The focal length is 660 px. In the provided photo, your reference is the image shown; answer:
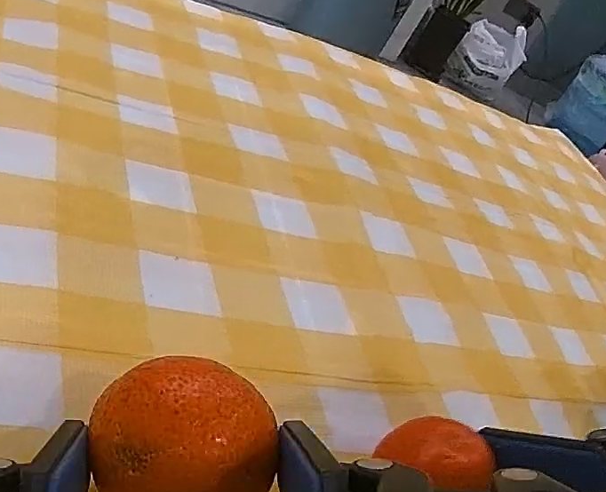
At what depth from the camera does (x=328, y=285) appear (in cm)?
29.7

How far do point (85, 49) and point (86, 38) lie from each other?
1.3 centimetres

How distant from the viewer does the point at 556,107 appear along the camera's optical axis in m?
2.487

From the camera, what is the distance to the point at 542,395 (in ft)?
1.062

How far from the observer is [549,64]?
260.5 cm

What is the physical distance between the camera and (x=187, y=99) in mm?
355

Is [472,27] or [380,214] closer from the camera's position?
[380,214]

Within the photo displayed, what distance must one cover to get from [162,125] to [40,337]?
15.5cm

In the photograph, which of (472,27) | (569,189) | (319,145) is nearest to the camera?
(319,145)

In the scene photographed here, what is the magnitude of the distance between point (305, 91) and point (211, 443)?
1.103 feet

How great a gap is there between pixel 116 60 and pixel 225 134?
0.076 metres

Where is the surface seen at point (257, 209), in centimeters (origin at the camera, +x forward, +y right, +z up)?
(31.2, -2.1, 1.7)

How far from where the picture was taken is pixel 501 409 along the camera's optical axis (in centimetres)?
29.6

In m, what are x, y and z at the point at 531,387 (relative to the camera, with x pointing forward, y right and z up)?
(0.323, 0.120, -0.070)

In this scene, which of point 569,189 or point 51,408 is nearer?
point 51,408

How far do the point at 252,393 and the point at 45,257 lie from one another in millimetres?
113

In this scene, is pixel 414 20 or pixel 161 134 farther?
pixel 414 20

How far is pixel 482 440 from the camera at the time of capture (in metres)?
0.208

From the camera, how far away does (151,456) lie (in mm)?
134

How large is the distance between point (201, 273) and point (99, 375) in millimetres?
71

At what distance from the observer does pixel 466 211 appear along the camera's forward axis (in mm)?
433

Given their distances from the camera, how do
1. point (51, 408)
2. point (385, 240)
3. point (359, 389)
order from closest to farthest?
1. point (51, 408)
2. point (359, 389)
3. point (385, 240)

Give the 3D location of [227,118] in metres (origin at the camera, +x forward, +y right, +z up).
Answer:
(0.362, -0.040, 0.071)
